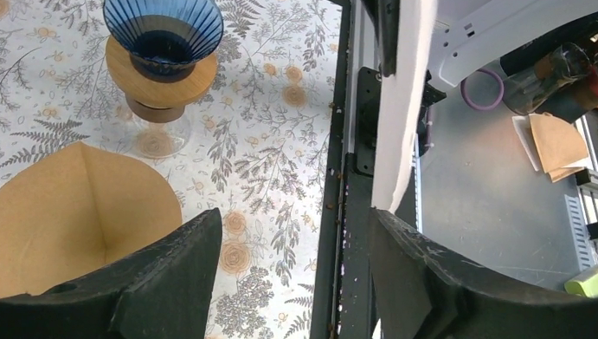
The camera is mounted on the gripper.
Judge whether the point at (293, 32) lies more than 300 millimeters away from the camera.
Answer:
yes
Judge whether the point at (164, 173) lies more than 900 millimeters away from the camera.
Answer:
no
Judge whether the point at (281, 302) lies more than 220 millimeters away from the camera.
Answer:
yes
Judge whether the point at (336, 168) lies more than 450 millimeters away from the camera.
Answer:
yes
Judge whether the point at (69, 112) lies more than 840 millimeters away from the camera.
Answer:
no
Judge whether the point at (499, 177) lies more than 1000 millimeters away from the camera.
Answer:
no
